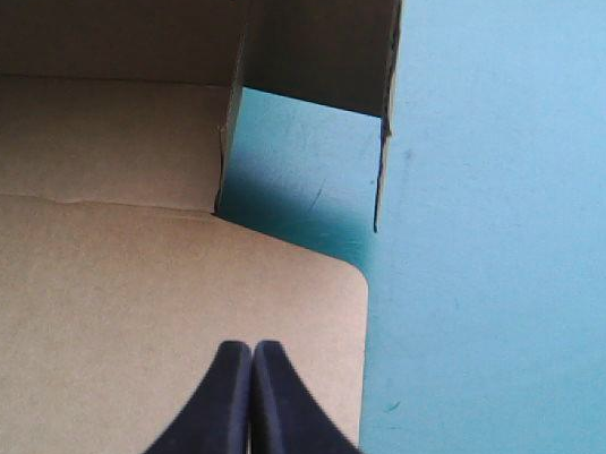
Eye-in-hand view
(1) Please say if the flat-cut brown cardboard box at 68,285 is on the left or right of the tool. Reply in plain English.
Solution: With respect to the fingers, the flat-cut brown cardboard box at 68,285 is located on the left.
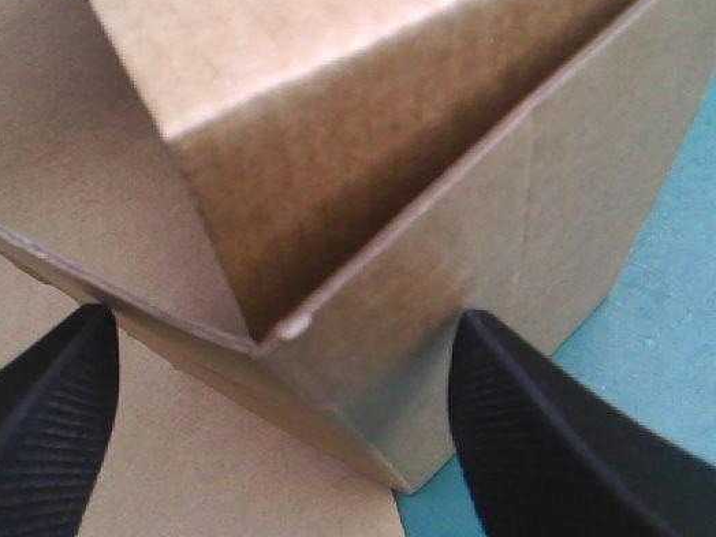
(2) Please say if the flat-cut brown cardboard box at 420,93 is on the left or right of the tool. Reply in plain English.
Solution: With respect to the fingers, the flat-cut brown cardboard box at 420,93 is located on the right.
